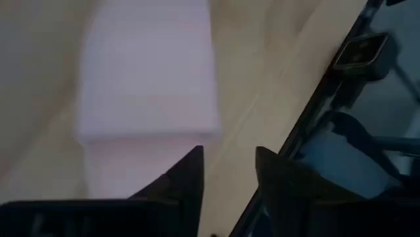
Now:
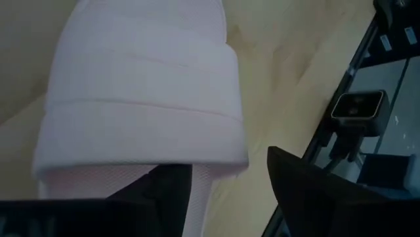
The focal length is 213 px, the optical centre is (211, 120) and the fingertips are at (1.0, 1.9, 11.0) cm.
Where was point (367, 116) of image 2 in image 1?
[367, 61]
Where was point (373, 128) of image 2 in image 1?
[374, 71]
